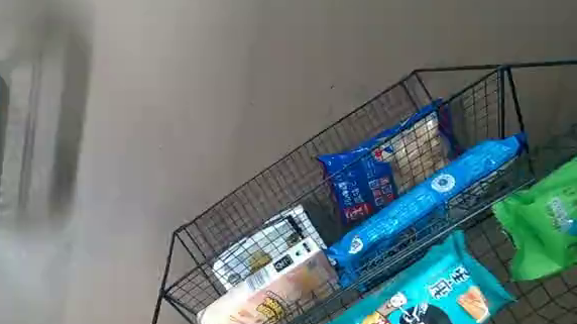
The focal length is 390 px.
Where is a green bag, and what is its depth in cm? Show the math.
Position in the image: (538, 215)
Endpoints: (534, 185), (560, 270)
Size in pixels = sqrt((560 - 534)**2 + (270 - 185)**2) = 89 px
Real size ~ 5.2 cm
Distance from the camera = focal length * real size / size in pixels = 390 * 5.2 / 89 = 22.8 cm
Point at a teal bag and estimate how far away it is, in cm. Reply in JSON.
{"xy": [441, 299], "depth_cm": 22.2}
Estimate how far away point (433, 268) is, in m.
0.222
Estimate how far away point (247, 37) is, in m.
0.572
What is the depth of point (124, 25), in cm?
58.0
